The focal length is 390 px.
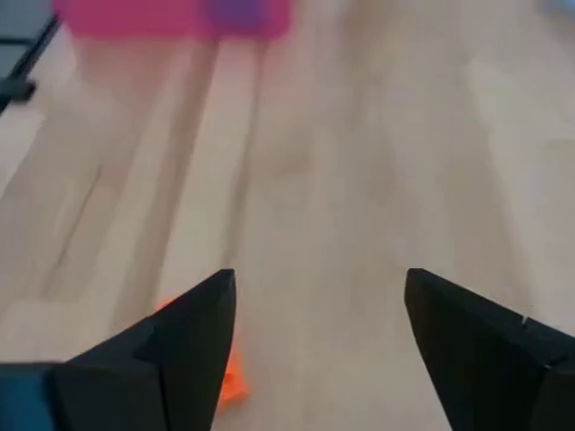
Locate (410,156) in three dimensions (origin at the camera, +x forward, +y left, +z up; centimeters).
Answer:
(29.8, -9.4, 4.5)

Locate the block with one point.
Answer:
(228, 374)

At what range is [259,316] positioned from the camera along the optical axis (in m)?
0.232

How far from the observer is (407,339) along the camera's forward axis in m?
0.222

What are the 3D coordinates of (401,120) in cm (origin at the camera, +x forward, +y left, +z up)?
(32.0, -9.4, 7.8)

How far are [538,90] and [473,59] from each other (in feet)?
0.208

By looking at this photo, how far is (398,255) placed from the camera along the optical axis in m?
0.251

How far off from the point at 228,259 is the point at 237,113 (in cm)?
13.9

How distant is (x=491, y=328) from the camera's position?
0.069m

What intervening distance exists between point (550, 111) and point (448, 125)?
0.287ft

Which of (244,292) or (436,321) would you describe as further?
(244,292)

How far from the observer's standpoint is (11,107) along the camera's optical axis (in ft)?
1.129

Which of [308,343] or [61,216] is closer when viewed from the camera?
[308,343]

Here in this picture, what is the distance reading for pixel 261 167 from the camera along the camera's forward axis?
0.296 m

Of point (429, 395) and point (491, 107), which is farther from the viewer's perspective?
point (491, 107)

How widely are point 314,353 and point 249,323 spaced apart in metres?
0.042

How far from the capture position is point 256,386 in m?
0.210

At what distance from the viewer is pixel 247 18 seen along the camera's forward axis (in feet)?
1.220
